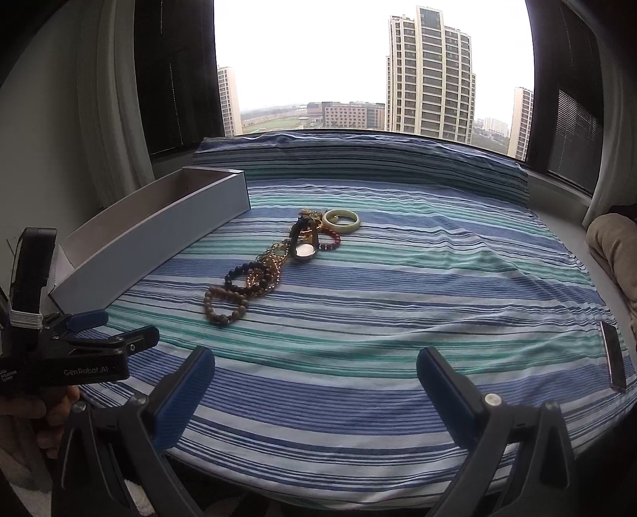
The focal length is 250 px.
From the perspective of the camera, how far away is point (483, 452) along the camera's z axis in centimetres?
4.0

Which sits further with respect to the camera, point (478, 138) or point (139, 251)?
point (478, 138)

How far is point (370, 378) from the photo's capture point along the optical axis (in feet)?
0.81

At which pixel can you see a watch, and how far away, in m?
[305,245], 0.430 m

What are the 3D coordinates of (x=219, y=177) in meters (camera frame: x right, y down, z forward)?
(-0.242, -0.247, 0.552)

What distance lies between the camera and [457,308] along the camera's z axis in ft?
1.01

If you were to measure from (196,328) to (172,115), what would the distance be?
1.00 m

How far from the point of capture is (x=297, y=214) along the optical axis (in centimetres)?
53.8

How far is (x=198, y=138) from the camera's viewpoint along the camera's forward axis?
32.76 inches

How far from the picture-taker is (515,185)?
0.58 meters

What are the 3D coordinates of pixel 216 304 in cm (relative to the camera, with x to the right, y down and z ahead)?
(-14.5, 4.3, 34.0)

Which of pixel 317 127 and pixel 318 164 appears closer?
pixel 318 164

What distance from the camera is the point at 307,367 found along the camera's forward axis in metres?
0.26

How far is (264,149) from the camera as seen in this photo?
0.70 metres

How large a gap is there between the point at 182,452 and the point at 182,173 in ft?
2.43

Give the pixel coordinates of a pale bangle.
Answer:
(341, 220)

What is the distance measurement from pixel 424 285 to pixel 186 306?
36.8 cm

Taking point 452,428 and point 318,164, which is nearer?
point 452,428

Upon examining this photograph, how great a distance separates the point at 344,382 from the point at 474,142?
3.158 feet
